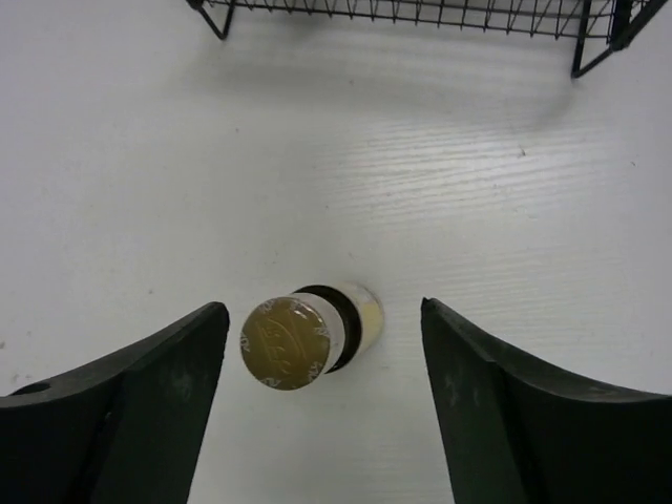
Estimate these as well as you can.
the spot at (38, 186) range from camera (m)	0.314
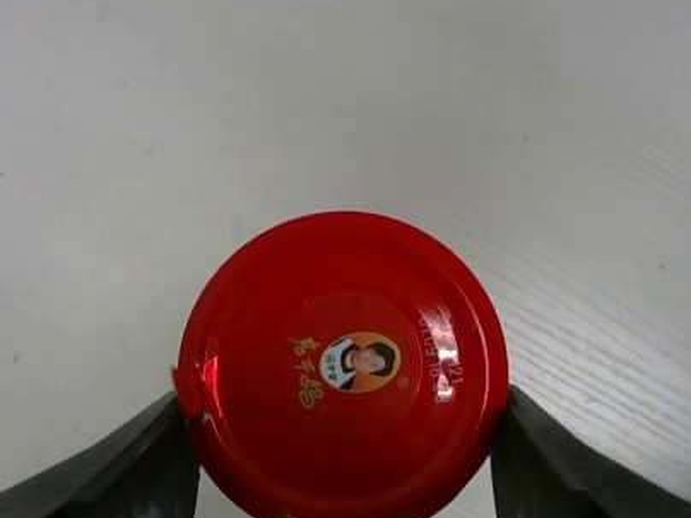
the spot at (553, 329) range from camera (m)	0.261
